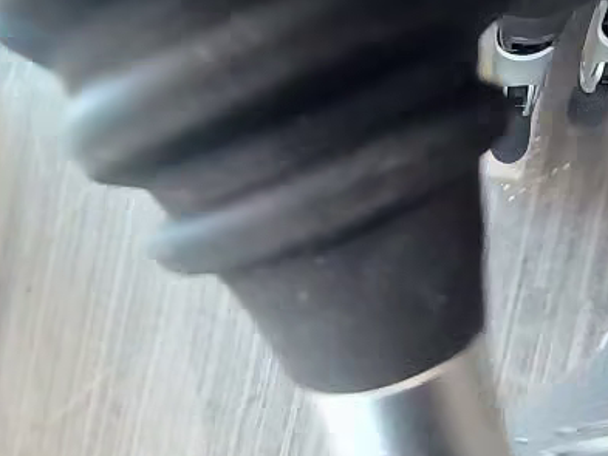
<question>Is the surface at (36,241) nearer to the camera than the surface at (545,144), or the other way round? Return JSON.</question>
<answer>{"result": "surface at (545,144)"}</answer>
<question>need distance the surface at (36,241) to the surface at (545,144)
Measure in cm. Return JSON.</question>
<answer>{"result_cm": 105.7}</answer>
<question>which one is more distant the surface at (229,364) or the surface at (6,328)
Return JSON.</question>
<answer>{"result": "surface at (6,328)"}</answer>
